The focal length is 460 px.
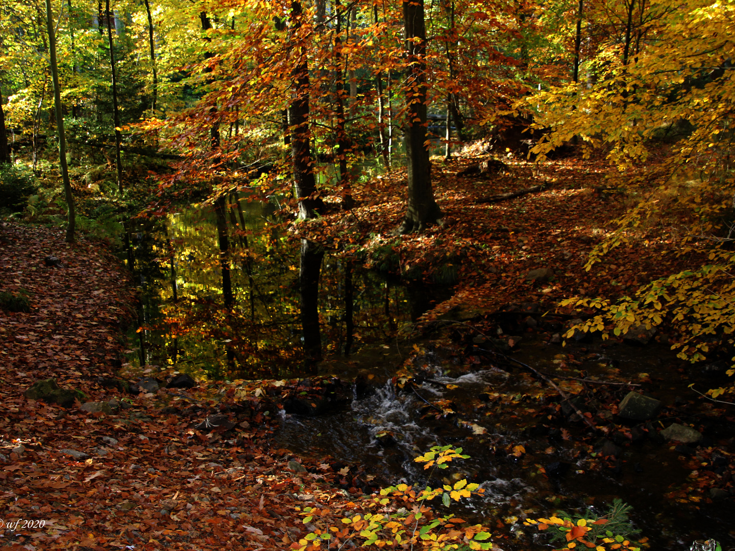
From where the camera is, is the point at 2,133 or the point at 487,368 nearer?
the point at 487,368

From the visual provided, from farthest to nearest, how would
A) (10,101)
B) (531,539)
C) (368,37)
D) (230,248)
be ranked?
1. (10,101)
2. (230,248)
3. (368,37)
4. (531,539)

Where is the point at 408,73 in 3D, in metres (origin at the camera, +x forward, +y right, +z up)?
(10.82, 0.98, 4.79)

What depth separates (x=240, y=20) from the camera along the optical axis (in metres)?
21.6

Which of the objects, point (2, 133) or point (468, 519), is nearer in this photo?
point (468, 519)

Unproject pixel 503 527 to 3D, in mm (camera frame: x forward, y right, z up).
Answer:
(4346, 1300, -2411)

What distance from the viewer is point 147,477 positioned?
4280 millimetres

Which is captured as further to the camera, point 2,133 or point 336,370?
point 2,133

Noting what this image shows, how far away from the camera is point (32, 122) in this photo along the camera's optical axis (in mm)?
23846

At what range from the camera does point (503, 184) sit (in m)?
15.4

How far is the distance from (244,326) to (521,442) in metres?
6.39

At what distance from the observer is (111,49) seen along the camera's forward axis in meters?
17.6

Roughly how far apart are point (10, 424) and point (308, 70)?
7.45 metres

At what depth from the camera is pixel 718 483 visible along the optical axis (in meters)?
4.58

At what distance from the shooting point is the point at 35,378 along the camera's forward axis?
19.5 feet

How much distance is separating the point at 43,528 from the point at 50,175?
69.6ft

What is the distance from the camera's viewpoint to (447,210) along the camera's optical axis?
13350 mm

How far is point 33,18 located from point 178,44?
770 cm

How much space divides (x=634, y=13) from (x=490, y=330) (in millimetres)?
12455

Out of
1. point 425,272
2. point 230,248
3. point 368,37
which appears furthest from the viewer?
point 230,248

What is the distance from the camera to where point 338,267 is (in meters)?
13.5

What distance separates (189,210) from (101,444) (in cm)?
1966

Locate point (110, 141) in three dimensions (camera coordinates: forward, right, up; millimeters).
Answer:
(22313, -12289, 6416)
